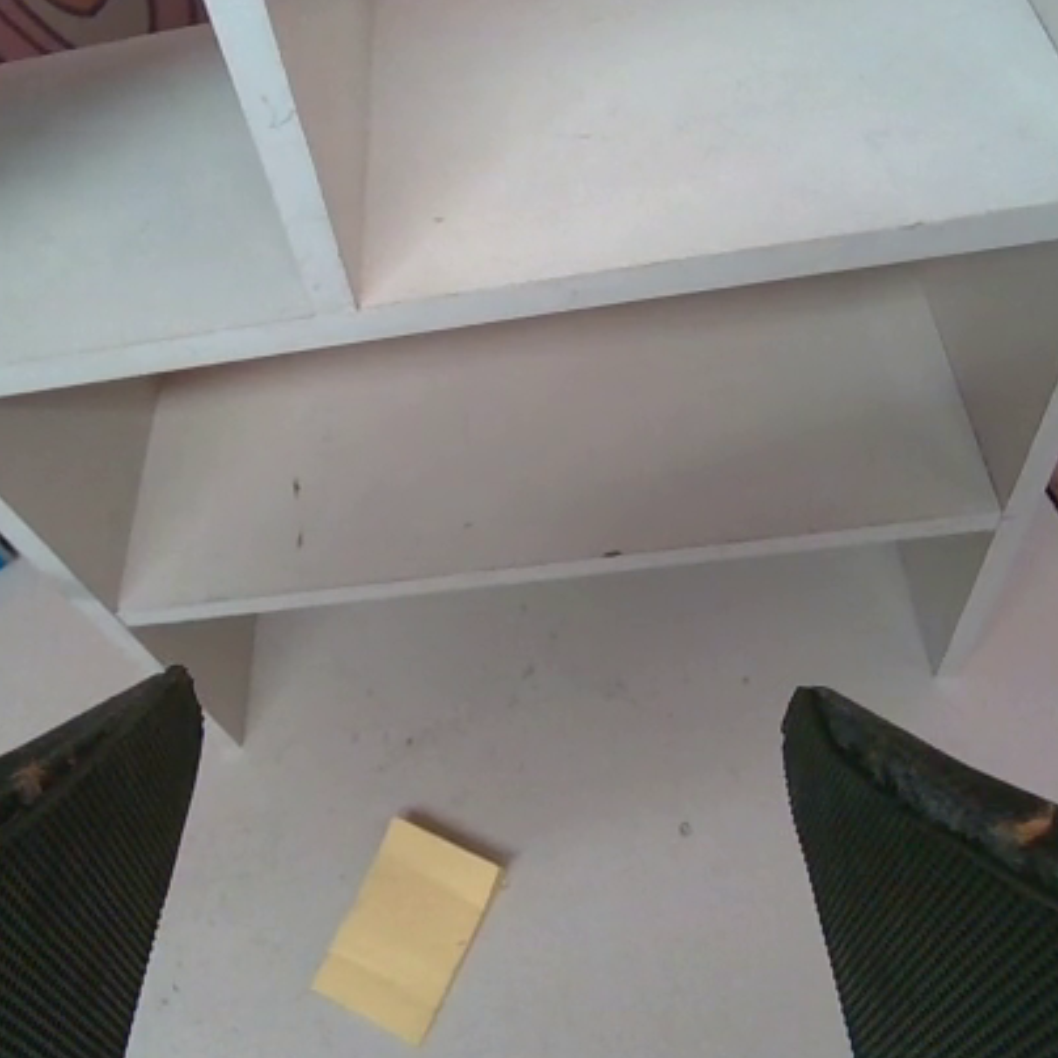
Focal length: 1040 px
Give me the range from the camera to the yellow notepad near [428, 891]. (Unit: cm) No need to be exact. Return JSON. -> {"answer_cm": 42}
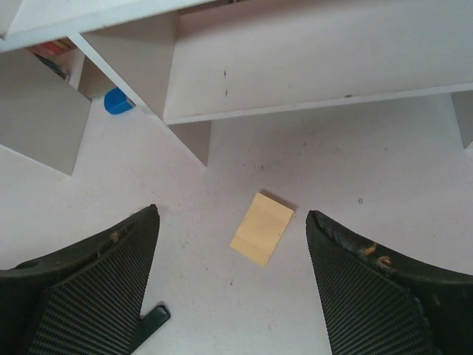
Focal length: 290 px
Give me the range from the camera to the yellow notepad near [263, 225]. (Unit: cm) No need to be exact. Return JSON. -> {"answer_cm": 35}
